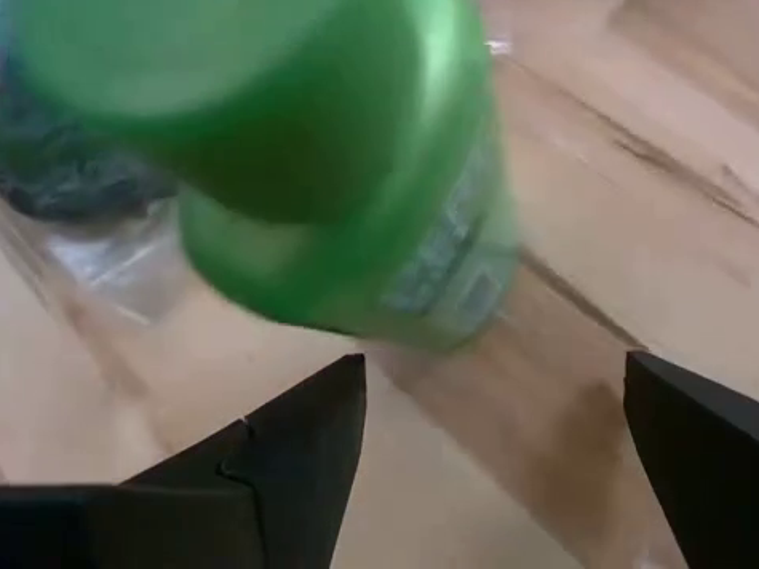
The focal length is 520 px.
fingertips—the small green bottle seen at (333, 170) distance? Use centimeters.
~7.4 centimeters.
